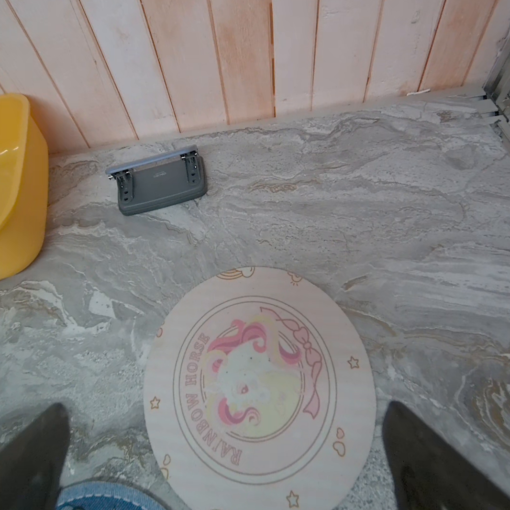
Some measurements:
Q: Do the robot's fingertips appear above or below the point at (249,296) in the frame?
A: below
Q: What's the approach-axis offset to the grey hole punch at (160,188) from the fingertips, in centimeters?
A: 29.1 centimeters
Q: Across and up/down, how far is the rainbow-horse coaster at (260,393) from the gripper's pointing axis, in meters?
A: 0.022 meters right; 0.125 meters down
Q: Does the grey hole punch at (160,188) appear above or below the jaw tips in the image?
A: above
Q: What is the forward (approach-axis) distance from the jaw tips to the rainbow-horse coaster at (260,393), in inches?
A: 4.4 inches
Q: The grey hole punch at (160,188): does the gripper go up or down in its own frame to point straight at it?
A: down
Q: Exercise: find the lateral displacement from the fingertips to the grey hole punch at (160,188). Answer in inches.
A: 3.3 inches left
